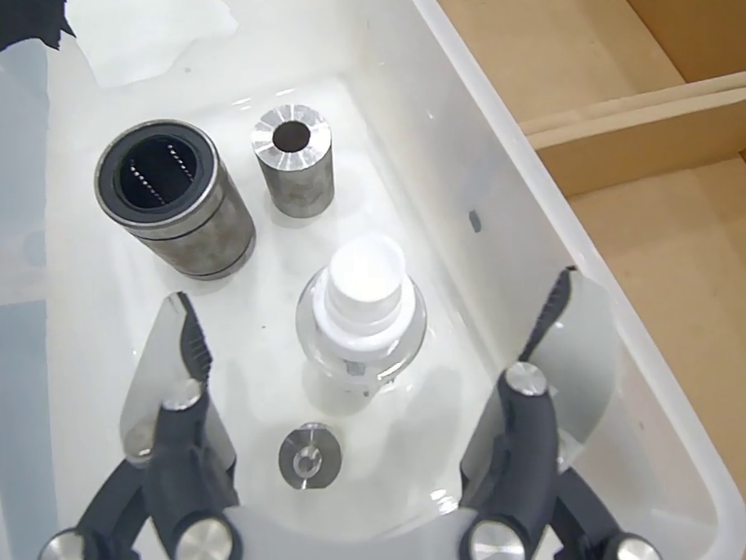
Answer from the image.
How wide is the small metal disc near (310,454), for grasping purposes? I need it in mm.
Probably around 24 millimeters.
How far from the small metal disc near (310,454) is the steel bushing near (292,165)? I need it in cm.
Looks like 12.6 centimeters.
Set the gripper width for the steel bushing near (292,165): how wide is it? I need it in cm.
I'd say 3.4 centimeters.
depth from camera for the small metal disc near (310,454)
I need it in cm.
Somewhere near 14.7 centimeters.
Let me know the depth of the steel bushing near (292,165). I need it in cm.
18.2 centimeters or so.
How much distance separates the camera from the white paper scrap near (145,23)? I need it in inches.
That's 7.3 inches.
